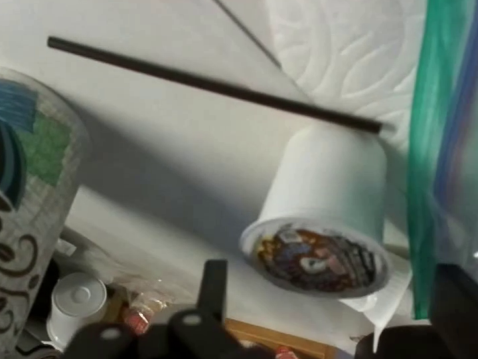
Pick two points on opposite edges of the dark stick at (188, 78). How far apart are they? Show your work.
Real span ≈ 12.1 cm
Edge pixels: (47, 42), (382, 129)
Span in pixels = √((382 - 47)² + (129 - 42)²) = 346 px
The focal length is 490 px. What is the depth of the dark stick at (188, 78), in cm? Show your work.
Depth = focal length · real span / span in pixels = 490 · 12.1 / 346 = 17.1 cm
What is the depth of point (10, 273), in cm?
16.7
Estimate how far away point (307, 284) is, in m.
0.17
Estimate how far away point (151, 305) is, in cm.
35.6
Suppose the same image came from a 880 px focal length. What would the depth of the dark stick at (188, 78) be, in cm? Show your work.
Depth = focal length · real span / span in pixels = 880 · 12.1 / 346 = 30.8 cm
